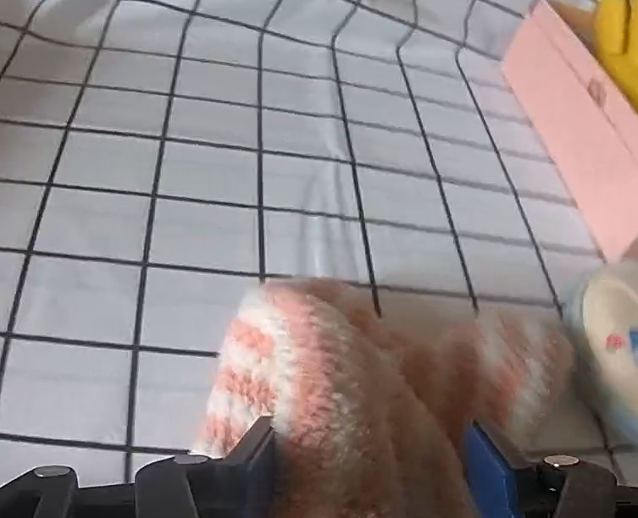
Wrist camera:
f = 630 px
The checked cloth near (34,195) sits 0.249 metres from the camera.
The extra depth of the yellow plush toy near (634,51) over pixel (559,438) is 0.124 metres.
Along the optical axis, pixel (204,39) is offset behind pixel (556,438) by 0.122 metres.
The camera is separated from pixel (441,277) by 0.279 metres.
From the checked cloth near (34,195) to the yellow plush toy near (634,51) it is 0.357 metres.
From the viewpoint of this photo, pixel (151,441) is 0.195 metres away.
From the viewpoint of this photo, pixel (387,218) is 0.295 metres away.
